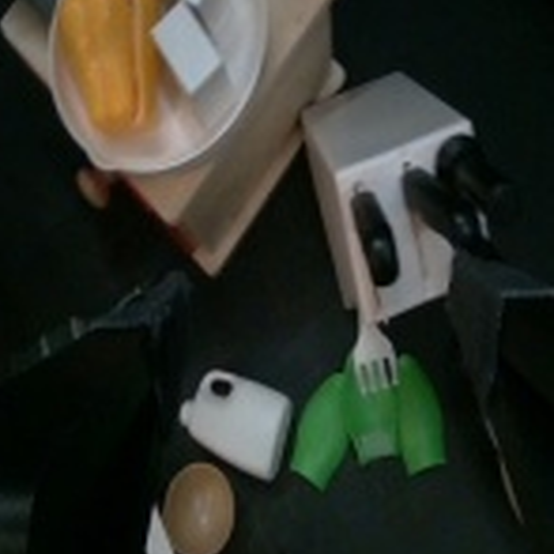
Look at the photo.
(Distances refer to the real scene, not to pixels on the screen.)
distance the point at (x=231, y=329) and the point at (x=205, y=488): 8.4 cm
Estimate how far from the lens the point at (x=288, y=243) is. 43.7 cm
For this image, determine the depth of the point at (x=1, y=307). 45.0 cm
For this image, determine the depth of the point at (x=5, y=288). 45.3 cm
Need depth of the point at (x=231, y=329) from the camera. 42.9 cm
